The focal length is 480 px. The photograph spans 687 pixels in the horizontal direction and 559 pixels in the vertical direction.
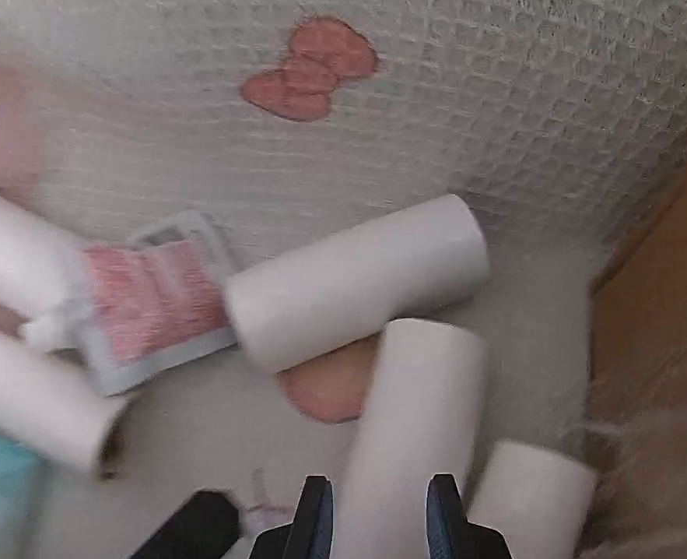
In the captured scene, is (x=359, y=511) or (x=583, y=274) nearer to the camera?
(x=359, y=511)

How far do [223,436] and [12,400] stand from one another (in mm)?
98

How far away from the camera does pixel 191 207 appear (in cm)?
20.4

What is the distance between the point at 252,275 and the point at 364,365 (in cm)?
5.7

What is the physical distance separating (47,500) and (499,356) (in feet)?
0.71

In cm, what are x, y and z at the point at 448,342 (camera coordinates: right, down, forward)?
(3.5, 2.1, 15.8)

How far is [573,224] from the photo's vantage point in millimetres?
198

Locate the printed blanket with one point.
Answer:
[451,32]

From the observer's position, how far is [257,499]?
17.5 cm

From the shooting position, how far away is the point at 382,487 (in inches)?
5.57

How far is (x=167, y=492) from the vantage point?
0.581 ft

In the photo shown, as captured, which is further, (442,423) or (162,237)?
(162,237)

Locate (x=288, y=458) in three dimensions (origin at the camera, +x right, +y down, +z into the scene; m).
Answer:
(-0.023, 0.070, 0.181)

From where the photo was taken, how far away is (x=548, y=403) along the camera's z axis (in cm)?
18.2

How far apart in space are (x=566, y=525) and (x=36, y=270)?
0.23 metres

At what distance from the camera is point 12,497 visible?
170 millimetres

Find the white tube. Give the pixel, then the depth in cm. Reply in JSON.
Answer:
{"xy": [412, 453], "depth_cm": 14.4}

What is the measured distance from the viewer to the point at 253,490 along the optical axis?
0.18 meters
